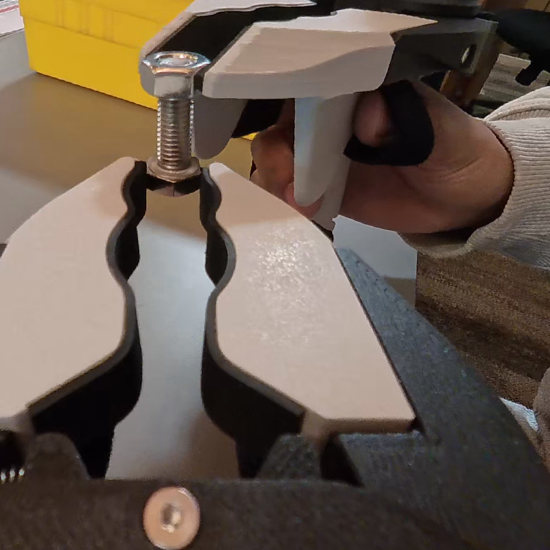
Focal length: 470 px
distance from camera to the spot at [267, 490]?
5.8 centimeters
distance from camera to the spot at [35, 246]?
8.6 centimeters
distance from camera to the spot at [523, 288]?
166.1 centimeters
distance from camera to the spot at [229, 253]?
9.4 centimeters
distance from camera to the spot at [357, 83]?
12.8 centimeters
